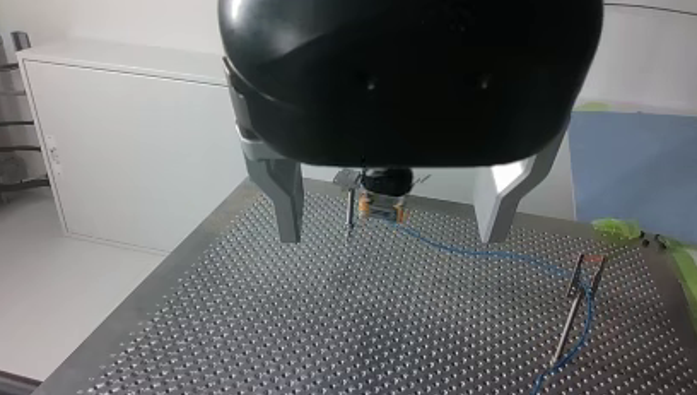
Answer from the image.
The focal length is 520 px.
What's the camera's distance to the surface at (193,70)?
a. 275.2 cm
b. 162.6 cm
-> b.
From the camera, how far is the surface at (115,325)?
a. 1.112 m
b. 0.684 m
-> b.
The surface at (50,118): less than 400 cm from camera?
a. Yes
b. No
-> a.
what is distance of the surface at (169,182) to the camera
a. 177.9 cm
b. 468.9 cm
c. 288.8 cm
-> a.
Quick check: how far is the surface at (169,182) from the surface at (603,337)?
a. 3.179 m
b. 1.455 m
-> b.
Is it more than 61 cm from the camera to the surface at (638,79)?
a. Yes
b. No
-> a.
